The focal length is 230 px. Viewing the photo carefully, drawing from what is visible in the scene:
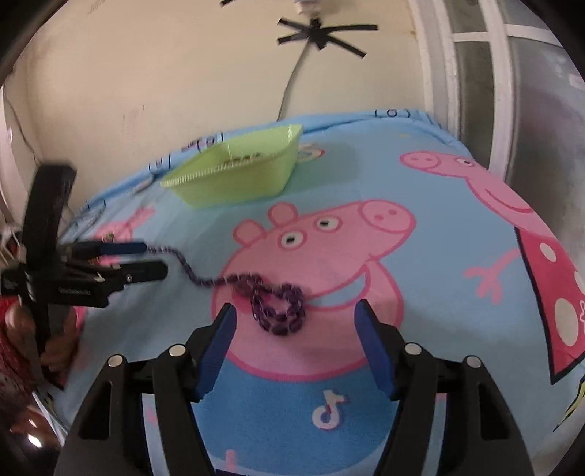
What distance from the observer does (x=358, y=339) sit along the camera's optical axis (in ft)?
0.372

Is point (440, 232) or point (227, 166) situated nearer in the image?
point (440, 232)

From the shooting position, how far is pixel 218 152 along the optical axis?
345mm

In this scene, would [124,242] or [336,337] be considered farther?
[124,242]

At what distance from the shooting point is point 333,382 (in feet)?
0.328

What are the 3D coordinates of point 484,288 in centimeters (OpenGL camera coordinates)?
(12.6, -2.5, -10.7)

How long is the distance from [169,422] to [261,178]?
0.697 feet

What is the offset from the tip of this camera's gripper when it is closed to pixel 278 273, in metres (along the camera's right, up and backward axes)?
(-0.012, 0.020, -0.031)

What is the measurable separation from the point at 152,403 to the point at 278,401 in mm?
87

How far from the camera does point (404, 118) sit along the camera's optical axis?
0.368 m

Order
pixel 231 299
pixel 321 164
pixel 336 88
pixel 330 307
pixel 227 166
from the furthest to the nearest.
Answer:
pixel 336 88 → pixel 321 164 → pixel 227 166 → pixel 231 299 → pixel 330 307

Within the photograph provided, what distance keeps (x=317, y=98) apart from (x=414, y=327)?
501mm

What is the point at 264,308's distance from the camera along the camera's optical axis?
0.139m

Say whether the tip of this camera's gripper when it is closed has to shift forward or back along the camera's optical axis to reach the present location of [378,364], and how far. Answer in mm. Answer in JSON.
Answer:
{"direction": "back", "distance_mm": 52}

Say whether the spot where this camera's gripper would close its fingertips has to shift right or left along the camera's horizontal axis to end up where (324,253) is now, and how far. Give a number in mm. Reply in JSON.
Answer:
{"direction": "right", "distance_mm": 21}

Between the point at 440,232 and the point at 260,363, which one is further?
the point at 440,232

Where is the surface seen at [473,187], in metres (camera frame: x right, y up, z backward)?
(0.195, 0.068, -0.179)

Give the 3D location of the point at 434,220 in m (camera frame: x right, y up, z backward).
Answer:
(0.117, 0.024, -0.161)

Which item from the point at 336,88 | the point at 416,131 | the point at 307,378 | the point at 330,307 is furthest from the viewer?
the point at 336,88

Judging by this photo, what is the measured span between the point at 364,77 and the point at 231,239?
47.7 centimetres

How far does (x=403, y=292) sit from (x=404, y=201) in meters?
0.101

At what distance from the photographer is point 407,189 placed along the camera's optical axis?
0.660 feet

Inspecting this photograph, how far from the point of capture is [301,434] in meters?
0.083

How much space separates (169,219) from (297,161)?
204 mm

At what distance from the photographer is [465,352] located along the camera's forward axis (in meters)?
0.087

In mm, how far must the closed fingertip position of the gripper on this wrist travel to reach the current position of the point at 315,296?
18

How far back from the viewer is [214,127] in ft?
1.527
